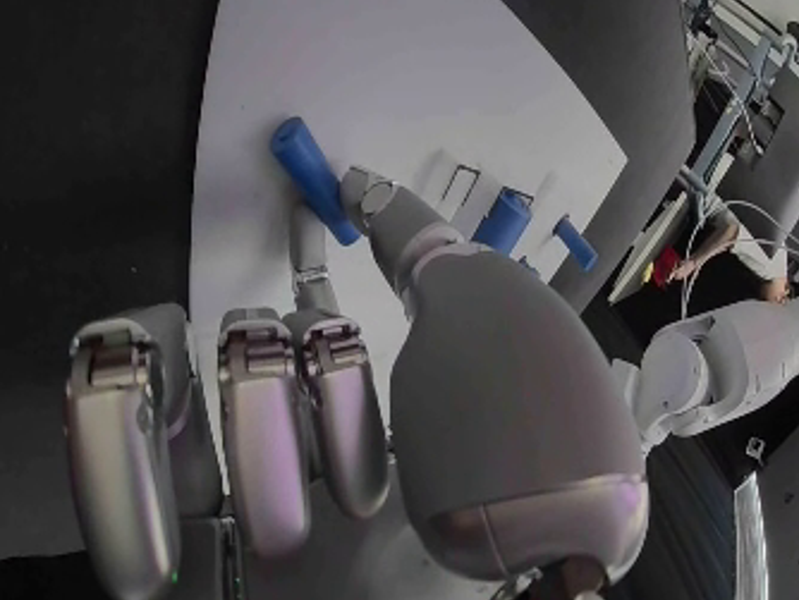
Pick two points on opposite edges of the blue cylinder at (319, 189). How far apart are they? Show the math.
True size ≈ 5.2 cm
Opposite edges: (280, 124), (352, 243)
Size in the image = √((352 - 280)² + (243 - 124)²) = 139 px
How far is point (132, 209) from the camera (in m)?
0.093
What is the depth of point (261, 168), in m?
0.114
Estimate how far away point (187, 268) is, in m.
0.120
